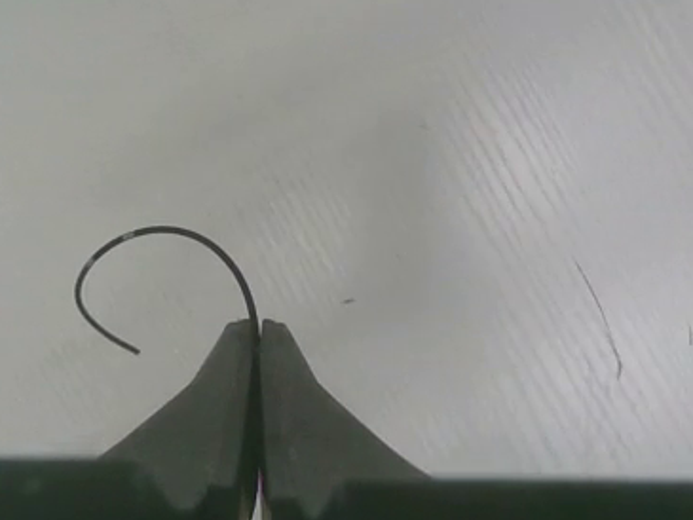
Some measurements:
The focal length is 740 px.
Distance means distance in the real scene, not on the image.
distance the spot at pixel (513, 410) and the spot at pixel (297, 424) I'd say 23.0 centimeters.
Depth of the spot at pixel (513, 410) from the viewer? Depth: 30.5 centimeters.
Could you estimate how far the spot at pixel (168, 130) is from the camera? 30.2 centimeters from the camera.
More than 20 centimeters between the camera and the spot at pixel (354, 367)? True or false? true
